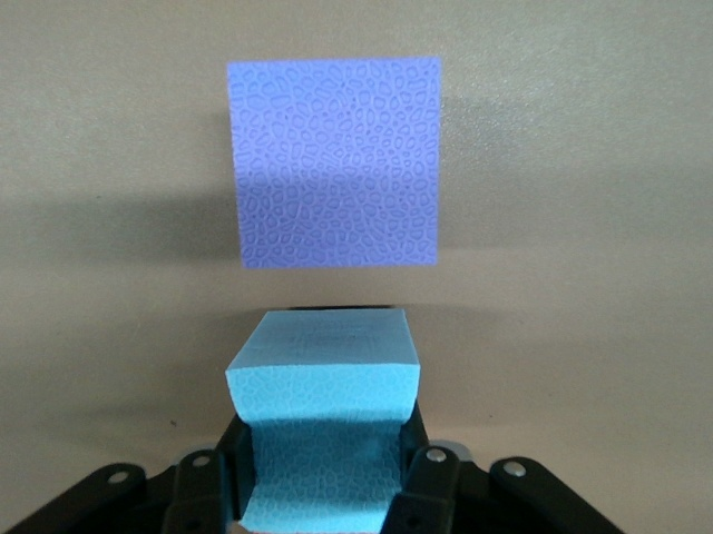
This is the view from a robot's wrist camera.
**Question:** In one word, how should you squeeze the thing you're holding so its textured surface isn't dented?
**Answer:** Gently

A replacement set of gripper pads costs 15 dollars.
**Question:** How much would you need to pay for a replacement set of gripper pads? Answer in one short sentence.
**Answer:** A replacement set costs 15 dollars.

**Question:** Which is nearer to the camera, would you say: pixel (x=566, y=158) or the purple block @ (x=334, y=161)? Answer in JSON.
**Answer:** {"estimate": "purple block @ (x=334, y=161)"}

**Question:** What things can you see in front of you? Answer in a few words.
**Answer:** Purple block, light blue block, black gripper

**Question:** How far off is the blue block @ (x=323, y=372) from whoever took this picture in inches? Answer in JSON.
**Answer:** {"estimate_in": 5.4}

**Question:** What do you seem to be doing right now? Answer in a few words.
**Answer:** Picking up or moving a block

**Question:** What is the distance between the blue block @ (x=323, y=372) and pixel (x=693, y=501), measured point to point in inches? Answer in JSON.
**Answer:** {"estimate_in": 8.6}

